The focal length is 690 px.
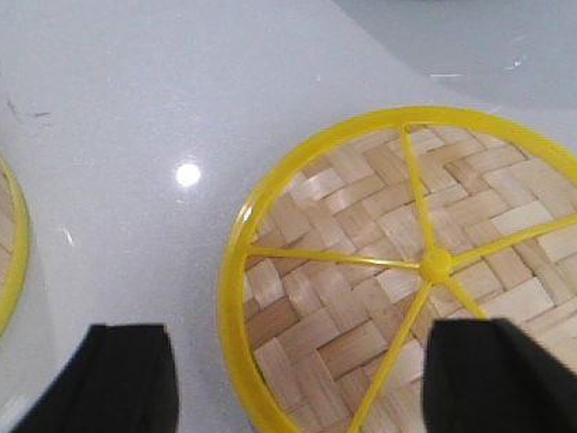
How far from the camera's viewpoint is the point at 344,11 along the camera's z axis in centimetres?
46.6

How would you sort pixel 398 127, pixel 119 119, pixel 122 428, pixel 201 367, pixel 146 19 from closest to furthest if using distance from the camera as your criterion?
1. pixel 122 428
2. pixel 201 367
3. pixel 398 127
4. pixel 119 119
5. pixel 146 19

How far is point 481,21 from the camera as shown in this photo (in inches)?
17.95

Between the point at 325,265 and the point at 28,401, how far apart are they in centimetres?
17.0

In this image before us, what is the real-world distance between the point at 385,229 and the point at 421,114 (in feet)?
0.282

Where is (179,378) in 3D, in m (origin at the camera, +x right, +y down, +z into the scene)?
(-0.057, 0.085, 0.368)

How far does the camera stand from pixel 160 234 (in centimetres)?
40.4

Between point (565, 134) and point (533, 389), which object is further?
point (565, 134)

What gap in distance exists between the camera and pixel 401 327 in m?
0.334

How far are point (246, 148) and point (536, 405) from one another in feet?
1.138

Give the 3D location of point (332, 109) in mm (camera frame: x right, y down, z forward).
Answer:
(28, -67, 434)

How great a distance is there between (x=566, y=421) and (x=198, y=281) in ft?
1.050

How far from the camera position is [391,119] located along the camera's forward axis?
404mm

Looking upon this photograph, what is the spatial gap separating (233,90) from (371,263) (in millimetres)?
161

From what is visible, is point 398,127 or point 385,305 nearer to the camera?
point 385,305

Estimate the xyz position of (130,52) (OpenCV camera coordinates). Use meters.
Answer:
(-0.106, -0.110, 0.463)

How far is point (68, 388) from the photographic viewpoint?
3.66 inches

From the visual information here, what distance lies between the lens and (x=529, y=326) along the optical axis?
333 mm

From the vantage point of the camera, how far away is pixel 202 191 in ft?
1.360

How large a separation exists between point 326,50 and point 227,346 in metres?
0.209

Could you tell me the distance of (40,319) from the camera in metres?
0.386

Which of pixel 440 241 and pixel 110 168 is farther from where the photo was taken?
pixel 110 168

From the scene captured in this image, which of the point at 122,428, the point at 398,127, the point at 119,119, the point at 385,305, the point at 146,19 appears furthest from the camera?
the point at 146,19
